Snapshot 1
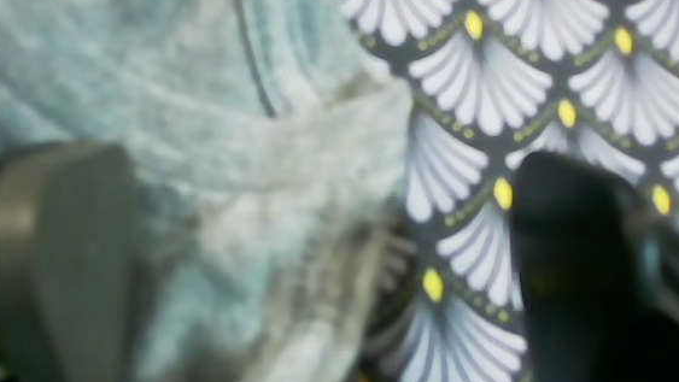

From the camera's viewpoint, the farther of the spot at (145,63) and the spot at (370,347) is the spot at (370,347).
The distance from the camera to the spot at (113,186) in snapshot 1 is nine centimetres.
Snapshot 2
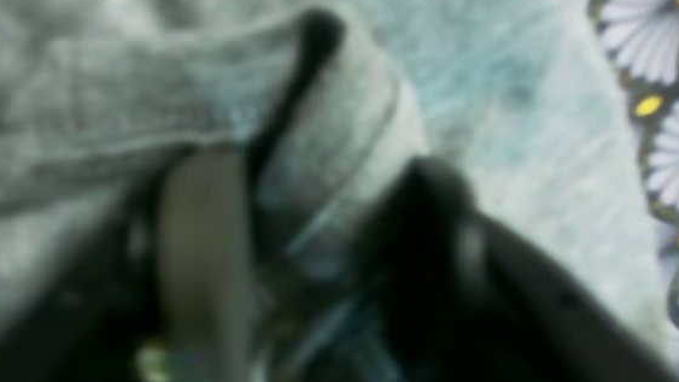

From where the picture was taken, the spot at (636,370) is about seven centimetres away.
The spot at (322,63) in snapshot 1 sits eleven centimetres from the camera.
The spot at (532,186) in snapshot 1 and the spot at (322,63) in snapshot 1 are four centimetres apart.
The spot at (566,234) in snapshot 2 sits twelve centimetres from the camera.
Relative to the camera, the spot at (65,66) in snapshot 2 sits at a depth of nine centimetres.
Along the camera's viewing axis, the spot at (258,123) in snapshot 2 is nine centimetres out.
